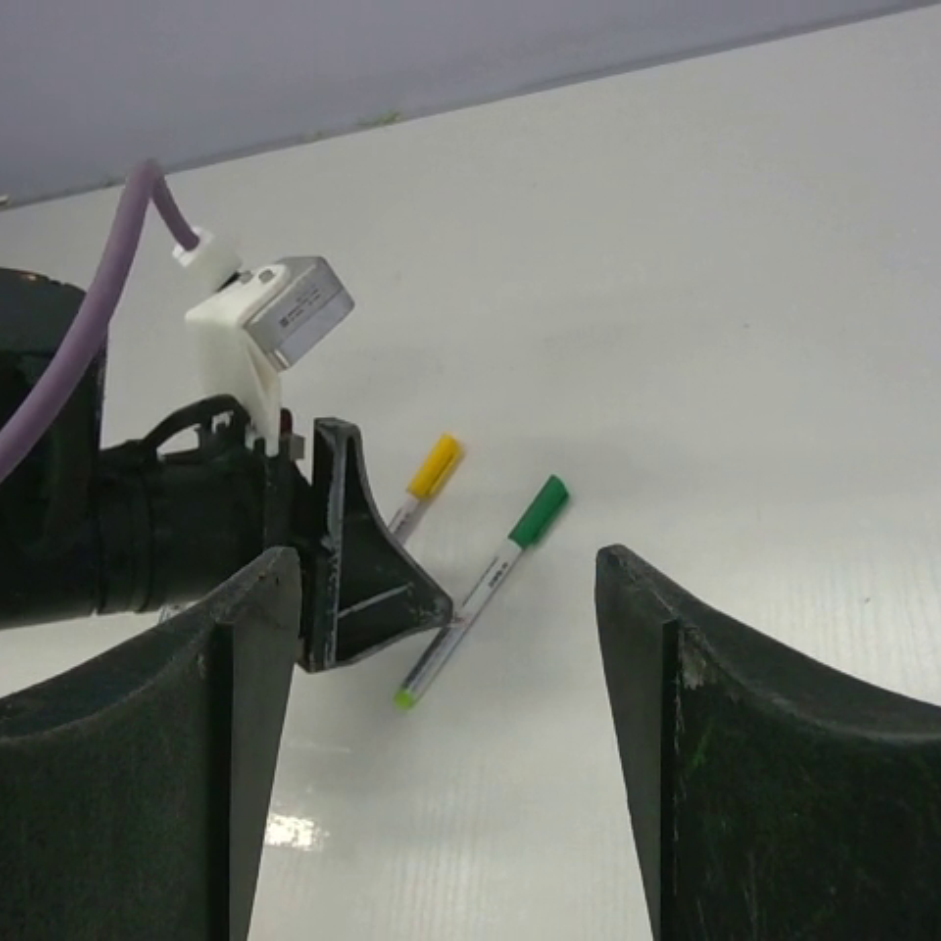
### What lateral offset separates the yellow cap @ x=436, y=469 from the gripper's fingertips? [cm]
Left by 0.8 centimeters

### Identify whether the green cap @ x=549, y=498 is left or right of the gripper in the image.
A: right B: left
A

### Would the hand remain short of the yellow cap @ x=436, y=469 following a 50 centimeters forward move along its axis?
A: No B: Yes
A

### The green cap @ x=549, y=498 — how far ahead of the fingertips along the approach axis?
A: 8.3 centimeters B: 16.1 centimeters
B

